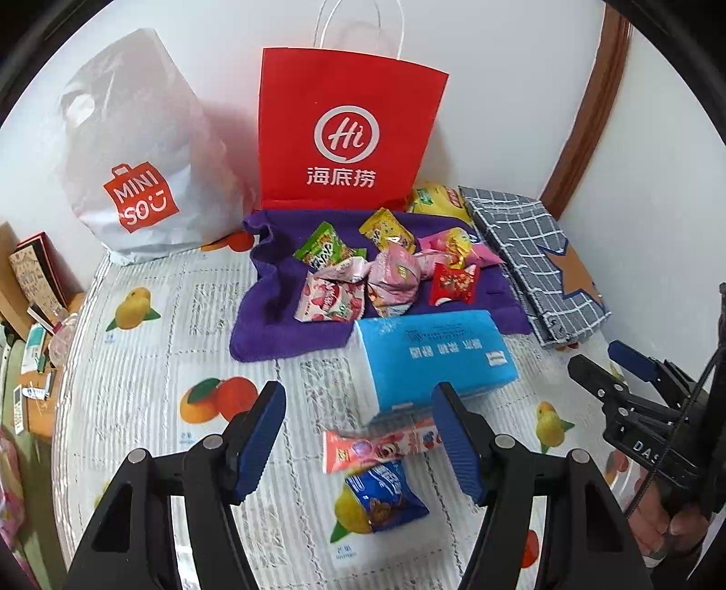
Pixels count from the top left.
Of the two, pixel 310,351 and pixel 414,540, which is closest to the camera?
pixel 414,540
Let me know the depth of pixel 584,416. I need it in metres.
0.283
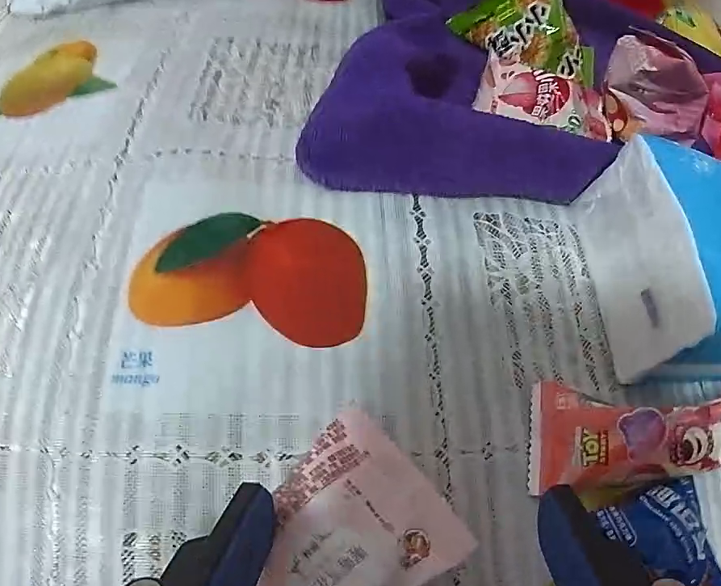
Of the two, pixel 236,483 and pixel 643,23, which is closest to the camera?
pixel 236,483
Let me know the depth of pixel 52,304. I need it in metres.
0.150
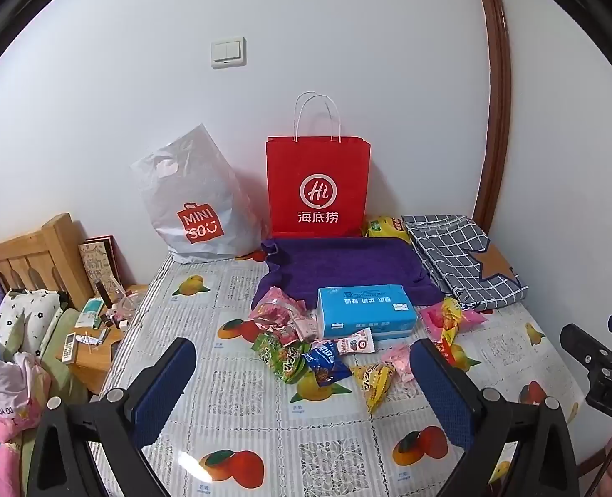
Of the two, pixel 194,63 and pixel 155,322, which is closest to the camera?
pixel 155,322
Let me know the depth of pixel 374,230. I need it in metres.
0.653
